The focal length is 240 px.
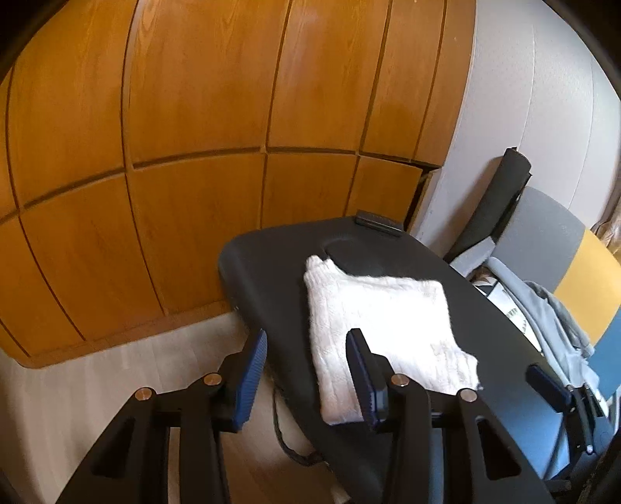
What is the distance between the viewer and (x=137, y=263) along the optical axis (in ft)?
1.867

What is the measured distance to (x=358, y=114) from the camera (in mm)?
668

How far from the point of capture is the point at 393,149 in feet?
2.818

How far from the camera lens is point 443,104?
2.701 feet

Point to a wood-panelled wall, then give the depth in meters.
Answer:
[175,136], 0.438 meters

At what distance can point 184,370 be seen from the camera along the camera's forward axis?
70.6 cm

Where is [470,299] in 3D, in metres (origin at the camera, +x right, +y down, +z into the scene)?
(0.394, 0.071, 0.471)

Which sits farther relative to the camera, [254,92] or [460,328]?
[254,92]

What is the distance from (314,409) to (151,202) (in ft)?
1.939

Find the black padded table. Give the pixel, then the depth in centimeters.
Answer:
(272, 271), 44.5 centimeters

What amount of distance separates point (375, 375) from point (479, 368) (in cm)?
39.9

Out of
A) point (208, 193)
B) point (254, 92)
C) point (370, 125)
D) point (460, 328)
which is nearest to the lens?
point (460, 328)

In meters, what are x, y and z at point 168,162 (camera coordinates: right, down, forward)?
(-0.333, -0.262, 0.468)

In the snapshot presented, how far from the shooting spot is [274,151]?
613 millimetres

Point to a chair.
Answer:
(563, 248)

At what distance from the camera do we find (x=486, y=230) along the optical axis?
2.849 feet

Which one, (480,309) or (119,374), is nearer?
(480,309)

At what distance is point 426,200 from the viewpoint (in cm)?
125.2

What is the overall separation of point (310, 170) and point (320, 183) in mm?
69

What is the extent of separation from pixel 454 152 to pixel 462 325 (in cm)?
117.1

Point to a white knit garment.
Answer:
(382, 330)
